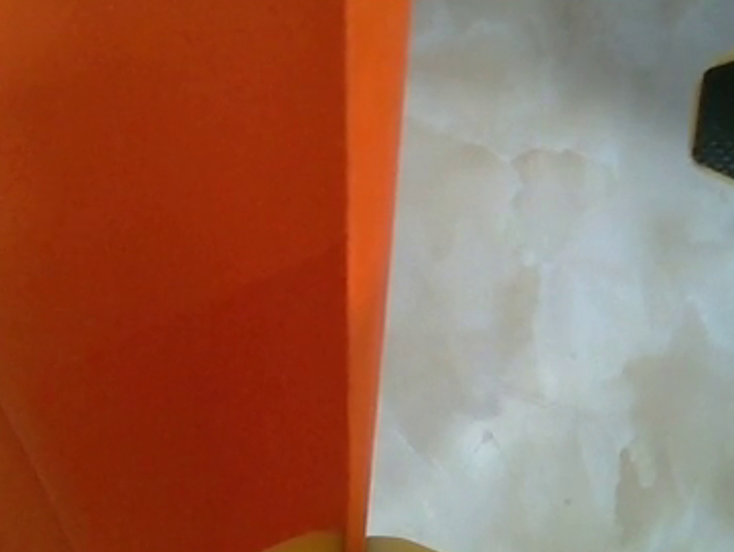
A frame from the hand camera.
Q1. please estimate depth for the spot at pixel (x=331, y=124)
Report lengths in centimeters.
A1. 12 centimeters.

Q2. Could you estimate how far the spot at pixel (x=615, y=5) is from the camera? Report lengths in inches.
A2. 7 inches.

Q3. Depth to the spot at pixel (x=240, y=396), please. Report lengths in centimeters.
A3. 11 centimeters.

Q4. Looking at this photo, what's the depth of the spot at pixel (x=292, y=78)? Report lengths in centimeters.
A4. 12 centimeters.

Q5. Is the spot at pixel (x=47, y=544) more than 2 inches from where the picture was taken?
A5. Yes.

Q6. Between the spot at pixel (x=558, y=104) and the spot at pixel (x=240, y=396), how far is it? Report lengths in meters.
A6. 0.09 meters.

